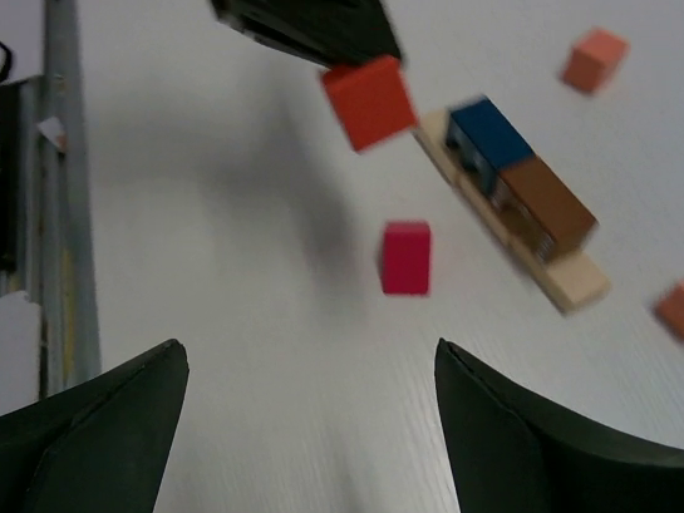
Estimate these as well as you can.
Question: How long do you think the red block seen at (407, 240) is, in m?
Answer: 0.047

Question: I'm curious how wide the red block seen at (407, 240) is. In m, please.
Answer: 0.030

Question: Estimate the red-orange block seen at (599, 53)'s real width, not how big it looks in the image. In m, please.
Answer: 0.037

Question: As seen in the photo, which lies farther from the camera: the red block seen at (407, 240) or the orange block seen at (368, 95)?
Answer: red block

